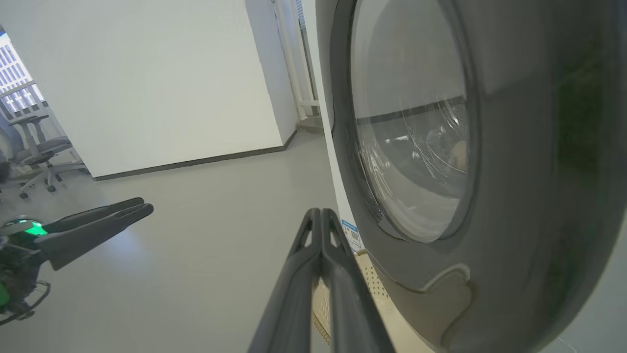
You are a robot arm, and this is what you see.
A string stretched from the dark skirting strip seen at (196,161) to the white wall seen at (146,74) would measure 0.65 meters.
The front-to-back separation from the white wall seen at (146,74) back to the dark skirting strip seen at (196,161) is 0.28 meters.
The camera is separated from point (217,75) by 1.55 meters.
The 3D distance between point (151,164) and point (258,157) comes to 0.86 meters.
In the real scene, point (222,14) and point (137,59) are separated by 0.62 meters, point to point.
distance from point (217,180) to point (274,114) is roughly 0.56 meters
Point (222,14) sits 1.40 meters from the camera.
